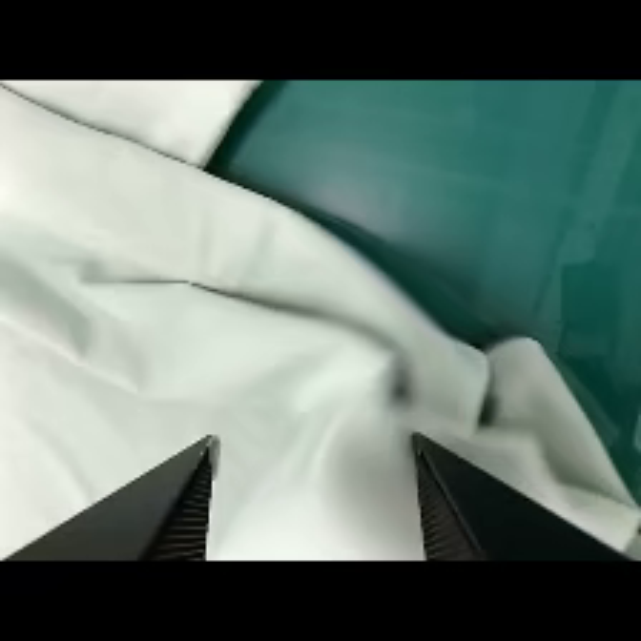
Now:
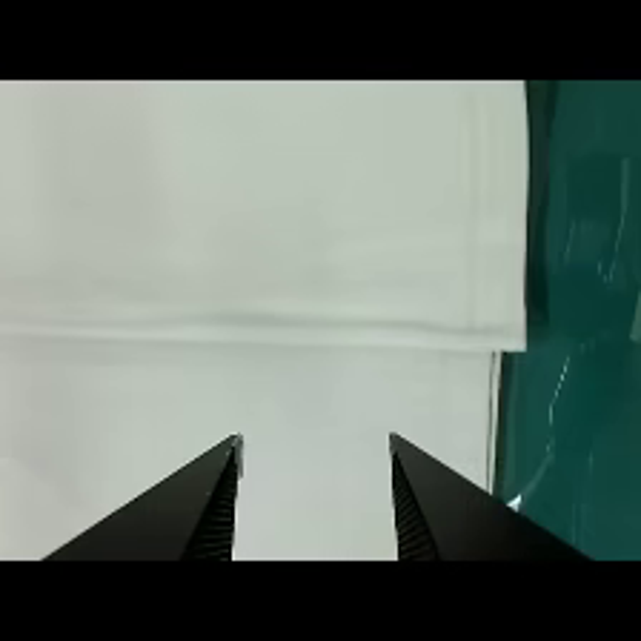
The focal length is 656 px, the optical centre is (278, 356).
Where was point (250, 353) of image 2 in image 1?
out of view
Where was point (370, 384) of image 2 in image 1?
out of view
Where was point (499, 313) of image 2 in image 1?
out of view
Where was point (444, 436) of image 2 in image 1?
out of view
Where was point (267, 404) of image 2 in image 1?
out of view
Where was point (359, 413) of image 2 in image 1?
out of view
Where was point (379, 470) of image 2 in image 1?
out of view
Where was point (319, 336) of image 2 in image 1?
out of view
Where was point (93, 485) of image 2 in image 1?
out of view
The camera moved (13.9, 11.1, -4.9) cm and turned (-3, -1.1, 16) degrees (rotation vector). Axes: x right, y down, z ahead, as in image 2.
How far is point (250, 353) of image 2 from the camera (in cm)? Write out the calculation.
Same point in image 1: out of view, so can't triangulate
Estimated depth ≈ 34.3 cm
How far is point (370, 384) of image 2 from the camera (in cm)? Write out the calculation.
Same point in image 1: out of view, so can't triangulate
Estimated depth ≈ 32.4 cm
